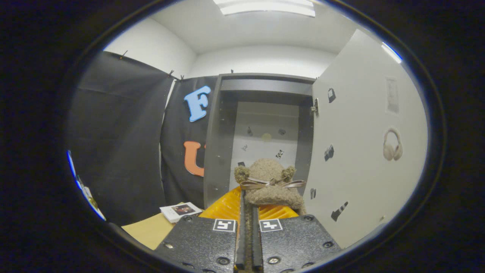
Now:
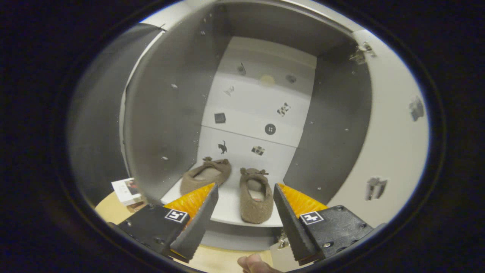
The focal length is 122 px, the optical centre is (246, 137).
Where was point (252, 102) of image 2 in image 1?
[259, 153]
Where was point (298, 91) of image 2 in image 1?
[287, 140]
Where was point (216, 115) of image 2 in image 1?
[238, 163]
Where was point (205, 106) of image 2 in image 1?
[231, 159]
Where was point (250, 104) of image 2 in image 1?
[258, 154]
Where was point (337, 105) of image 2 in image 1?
[306, 150]
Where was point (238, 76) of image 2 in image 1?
[248, 137]
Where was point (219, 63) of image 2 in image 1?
[234, 129]
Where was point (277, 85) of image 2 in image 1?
[273, 139]
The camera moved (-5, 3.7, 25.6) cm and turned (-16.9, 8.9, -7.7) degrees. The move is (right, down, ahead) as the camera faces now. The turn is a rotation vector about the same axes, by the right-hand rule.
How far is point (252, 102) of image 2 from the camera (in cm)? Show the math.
In image 1: (259, 153)
Lens distortion: too large to triangulate
Depth ≈ 37.5 cm
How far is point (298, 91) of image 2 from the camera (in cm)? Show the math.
In image 1: (287, 140)
Lens distortion: too large to triangulate
Depth ≈ 36.5 cm
